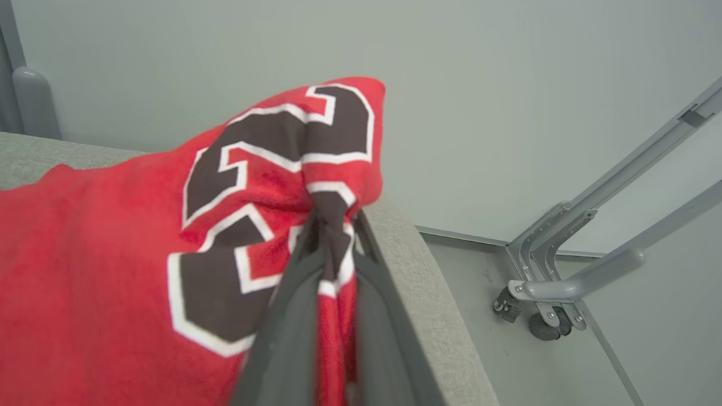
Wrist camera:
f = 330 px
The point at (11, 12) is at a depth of 30.8 cm.
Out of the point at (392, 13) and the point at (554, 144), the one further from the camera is the point at (554, 144).
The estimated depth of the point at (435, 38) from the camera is 43.2 cm.
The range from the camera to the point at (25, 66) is 35.2 cm.
